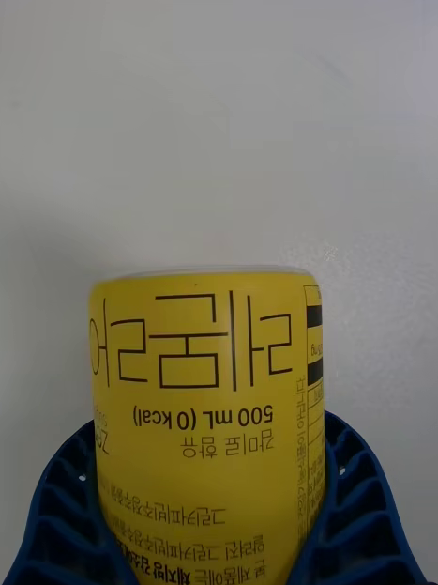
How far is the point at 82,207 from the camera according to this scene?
0.144m

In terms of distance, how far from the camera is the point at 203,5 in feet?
0.483

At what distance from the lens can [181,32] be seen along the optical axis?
0.147 m

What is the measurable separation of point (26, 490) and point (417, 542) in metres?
0.145

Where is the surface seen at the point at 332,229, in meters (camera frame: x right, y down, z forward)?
(0.043, -0.024, 0.139)

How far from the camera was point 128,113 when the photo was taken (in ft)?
0.478

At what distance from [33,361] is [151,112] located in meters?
0.108

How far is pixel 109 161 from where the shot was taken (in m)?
0.145

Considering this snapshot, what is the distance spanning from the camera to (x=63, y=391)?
0.460ft

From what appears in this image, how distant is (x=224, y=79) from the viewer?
145mm

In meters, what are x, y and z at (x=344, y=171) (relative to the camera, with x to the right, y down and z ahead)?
(0.048, -0.046, 0.140)

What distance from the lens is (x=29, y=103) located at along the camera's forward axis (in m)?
0.147

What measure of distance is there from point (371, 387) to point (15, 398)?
0.135 m

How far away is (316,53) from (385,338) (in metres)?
0.113

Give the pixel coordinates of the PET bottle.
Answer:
(212,433)
